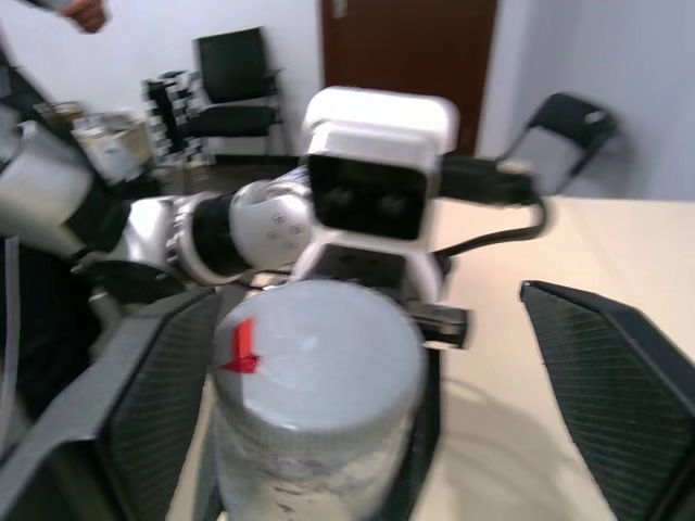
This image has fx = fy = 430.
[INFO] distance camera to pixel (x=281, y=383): 8.0cm.
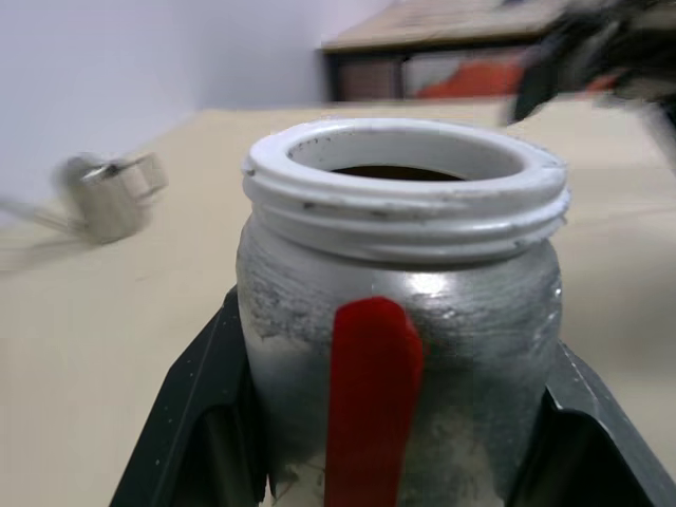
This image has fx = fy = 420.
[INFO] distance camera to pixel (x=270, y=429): 6.2cm.
